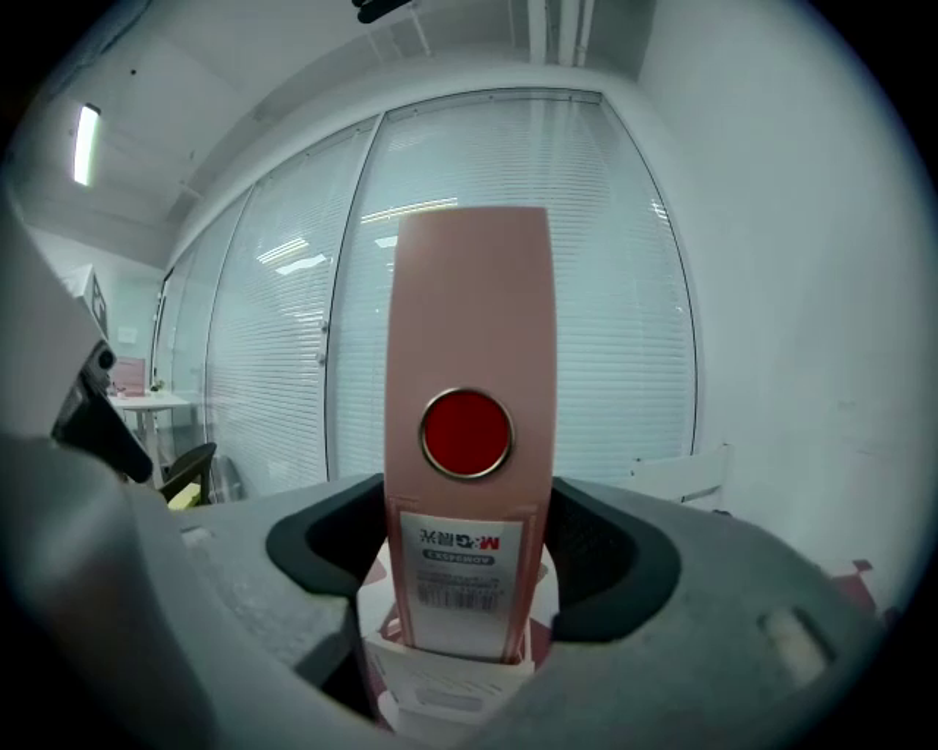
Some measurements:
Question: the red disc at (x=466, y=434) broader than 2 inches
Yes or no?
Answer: no

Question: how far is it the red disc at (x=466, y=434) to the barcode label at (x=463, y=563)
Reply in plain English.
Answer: Roughly 2 inches in a straight line.

